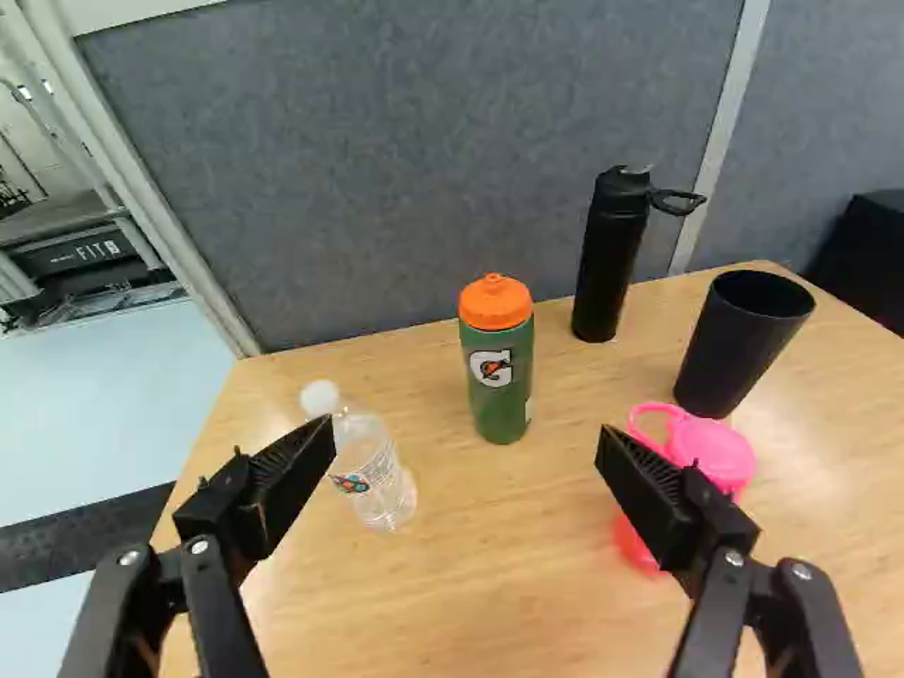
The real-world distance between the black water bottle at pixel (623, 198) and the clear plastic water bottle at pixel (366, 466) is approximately 406 mm.
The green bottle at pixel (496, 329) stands 210 mm high.
